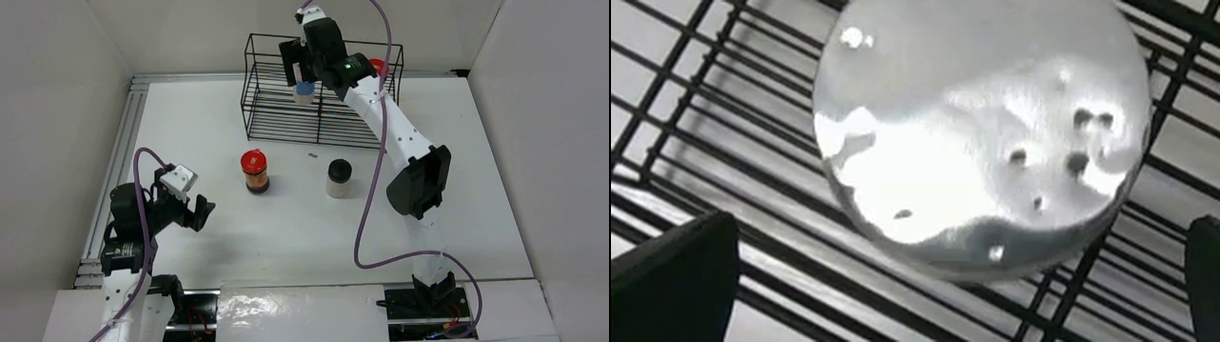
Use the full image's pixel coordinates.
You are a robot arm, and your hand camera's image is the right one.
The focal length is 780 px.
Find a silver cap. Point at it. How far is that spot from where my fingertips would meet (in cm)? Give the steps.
Where the fingertips would meet: pixel (957, 232), depth ≈ 14.9 cm
Silver cap: pixel (982, 109), depth ≈ 12.8 cm
Ahead = object depth - fingertip depth = 12.8 - 14.9 = -2.1 cm
Right of the fingertips ≈ 0.5 cm
Down from the fingertips ≈ -2.3 cm
Total distance = √(ahead² + right² + down²) = √((-2.1)² + 0.5² + (-2.3)²) = 3.2 cm
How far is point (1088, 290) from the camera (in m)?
0.409
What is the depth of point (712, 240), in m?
0.137
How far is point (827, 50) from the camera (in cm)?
13.3
